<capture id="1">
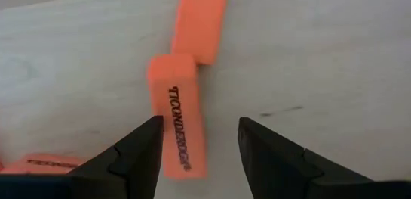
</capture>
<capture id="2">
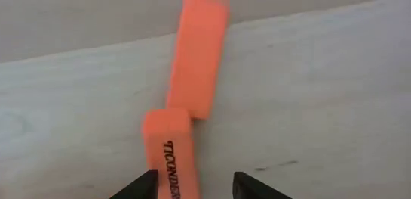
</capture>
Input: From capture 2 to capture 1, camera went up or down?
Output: Down
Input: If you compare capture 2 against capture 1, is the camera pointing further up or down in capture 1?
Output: Down
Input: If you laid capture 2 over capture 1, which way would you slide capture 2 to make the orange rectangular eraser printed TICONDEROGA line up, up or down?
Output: Up
